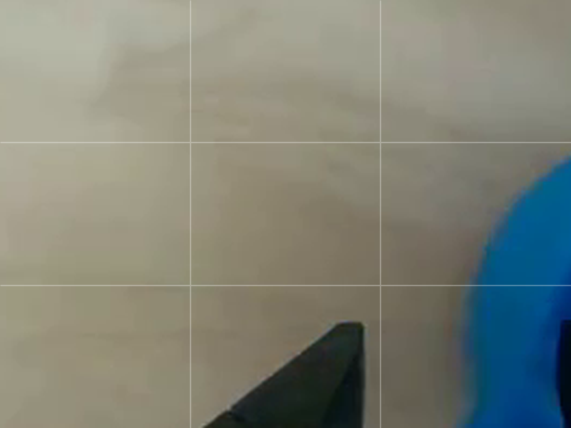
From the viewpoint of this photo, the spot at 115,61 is 4.7 inches away.
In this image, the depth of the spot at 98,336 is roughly 5.0 inches.
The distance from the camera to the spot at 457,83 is 4.6 inches.
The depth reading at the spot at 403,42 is 4.6 inches.
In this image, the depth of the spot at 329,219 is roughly 4.8 inches.
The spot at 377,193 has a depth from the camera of 4.8 inches.
